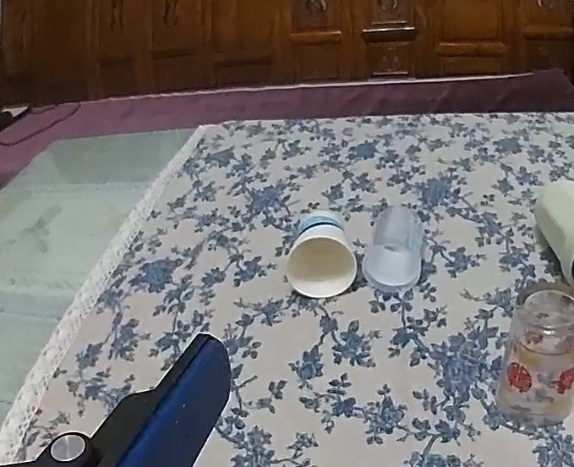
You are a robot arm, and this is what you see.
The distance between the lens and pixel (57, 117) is 5.3 ft.
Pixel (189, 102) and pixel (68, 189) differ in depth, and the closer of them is pixel (68, 189).
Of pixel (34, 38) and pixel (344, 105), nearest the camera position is pixel (344, 105).
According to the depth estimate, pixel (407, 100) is 4.3 ft from the camera.
